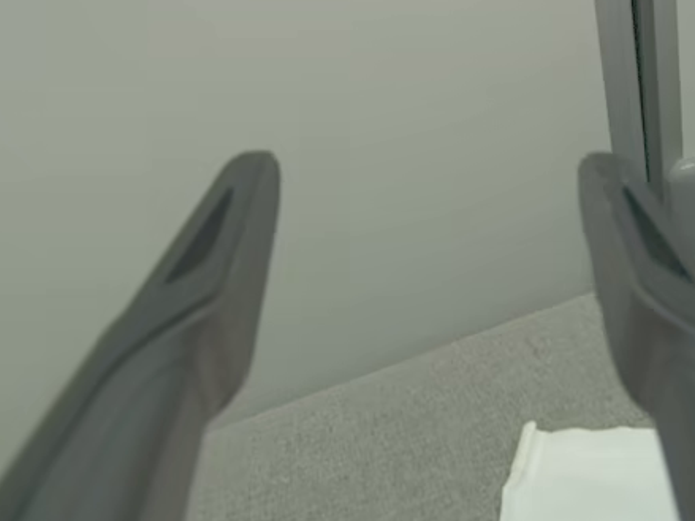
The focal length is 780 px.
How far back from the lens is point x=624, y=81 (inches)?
about 22.0 inches
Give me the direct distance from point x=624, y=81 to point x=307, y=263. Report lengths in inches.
about 11.0 inches
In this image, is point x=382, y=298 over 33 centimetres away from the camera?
yes
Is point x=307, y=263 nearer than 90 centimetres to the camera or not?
yes
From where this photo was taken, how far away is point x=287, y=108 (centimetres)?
about 53.8 centimetres
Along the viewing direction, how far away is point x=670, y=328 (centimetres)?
about 7.4 centimetres
